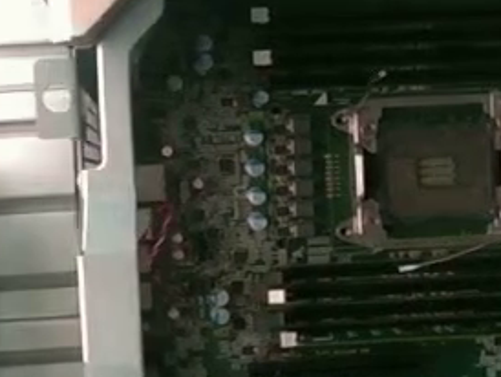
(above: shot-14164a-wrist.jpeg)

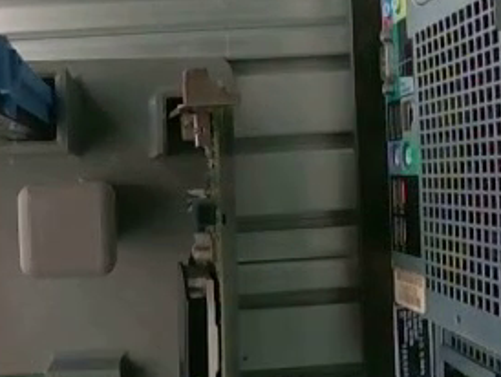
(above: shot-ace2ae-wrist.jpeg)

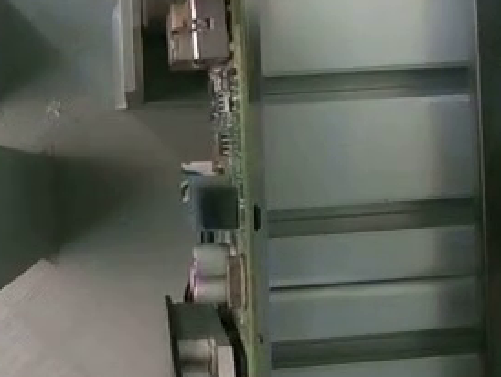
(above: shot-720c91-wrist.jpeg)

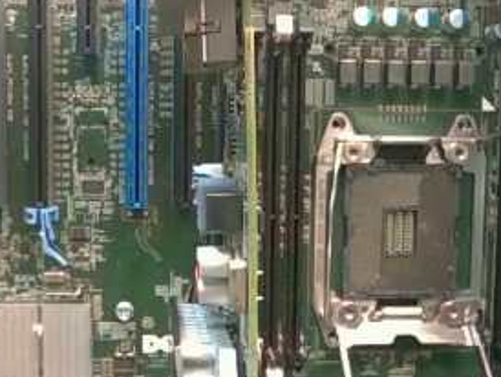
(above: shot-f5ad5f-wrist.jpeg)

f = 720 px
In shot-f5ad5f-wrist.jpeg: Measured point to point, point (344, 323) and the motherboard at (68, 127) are 14.6 cm apart.
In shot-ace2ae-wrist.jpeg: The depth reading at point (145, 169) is 35.7 cm.
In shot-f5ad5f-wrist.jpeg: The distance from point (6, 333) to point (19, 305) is 1.4 cm.
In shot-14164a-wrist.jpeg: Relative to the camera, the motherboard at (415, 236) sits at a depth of 37.1 cm.
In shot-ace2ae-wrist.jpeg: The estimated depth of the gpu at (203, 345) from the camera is 28.5 cm.
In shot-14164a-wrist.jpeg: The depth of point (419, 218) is 37.1 cm.
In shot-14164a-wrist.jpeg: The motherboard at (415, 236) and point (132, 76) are 19.6 cm apart.
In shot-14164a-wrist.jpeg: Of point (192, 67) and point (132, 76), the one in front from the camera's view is point (132, 76).
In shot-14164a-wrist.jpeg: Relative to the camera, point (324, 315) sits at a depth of 36.2 cm.
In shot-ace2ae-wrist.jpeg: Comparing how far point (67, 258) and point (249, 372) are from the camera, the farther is point (249, 372).
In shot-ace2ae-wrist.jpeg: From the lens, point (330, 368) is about 37.5 cm away.
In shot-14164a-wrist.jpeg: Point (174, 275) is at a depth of 35.2 cm.
